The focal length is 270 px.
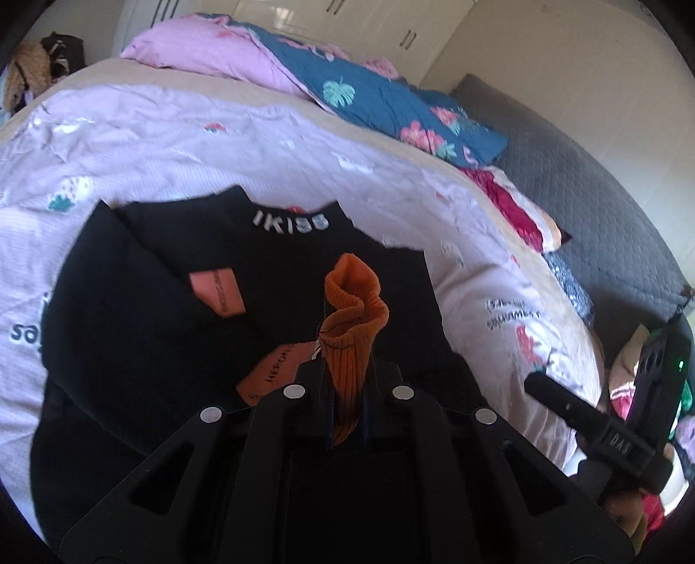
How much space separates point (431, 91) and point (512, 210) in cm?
96.6

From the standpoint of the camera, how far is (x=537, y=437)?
24.2 centimetres

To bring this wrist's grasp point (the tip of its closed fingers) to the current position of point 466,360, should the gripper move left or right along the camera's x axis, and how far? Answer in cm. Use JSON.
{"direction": "right", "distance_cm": 15.1}

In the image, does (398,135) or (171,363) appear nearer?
(171,363)

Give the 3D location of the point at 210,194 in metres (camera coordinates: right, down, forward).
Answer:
(-0.155, -0.093, 0.265)

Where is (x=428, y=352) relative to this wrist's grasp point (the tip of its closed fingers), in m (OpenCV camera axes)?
(0.087, 0.046, 0.137)

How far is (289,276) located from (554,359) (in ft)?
1.779

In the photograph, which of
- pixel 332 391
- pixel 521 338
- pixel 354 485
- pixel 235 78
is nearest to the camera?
pixel 332 391

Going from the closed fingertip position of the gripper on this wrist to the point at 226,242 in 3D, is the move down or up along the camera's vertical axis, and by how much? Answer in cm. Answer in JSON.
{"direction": "up", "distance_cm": 6.8}

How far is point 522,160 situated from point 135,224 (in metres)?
1.712

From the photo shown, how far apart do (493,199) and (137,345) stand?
4.214ft

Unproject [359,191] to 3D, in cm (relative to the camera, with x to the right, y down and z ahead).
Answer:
(2.3, -14.9, 45.2)

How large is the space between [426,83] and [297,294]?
2.991 meters

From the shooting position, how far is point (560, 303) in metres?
0.689

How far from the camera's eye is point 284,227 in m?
0.296

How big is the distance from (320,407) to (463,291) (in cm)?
37.6

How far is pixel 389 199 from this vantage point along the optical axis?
478mm

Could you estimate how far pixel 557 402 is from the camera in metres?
0.116

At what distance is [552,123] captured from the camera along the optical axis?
1.115 metres

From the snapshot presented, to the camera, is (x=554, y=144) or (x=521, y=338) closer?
(x=521, y=338)

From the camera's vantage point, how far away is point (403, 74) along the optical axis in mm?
2147

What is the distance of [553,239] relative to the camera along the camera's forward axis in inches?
37.54

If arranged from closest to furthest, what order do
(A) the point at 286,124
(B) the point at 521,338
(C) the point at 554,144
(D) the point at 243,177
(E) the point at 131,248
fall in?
(E) the point at 131,248
(D) the point at 243,177
(B) the point at 521,338
(A) the point at 286,124
(C) the point at 554,144

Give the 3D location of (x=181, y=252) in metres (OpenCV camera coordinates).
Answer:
(-0.150, -0.022, 0.210)

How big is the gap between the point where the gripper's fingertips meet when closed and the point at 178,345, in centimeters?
12.7

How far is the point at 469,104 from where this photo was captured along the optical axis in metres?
1.494
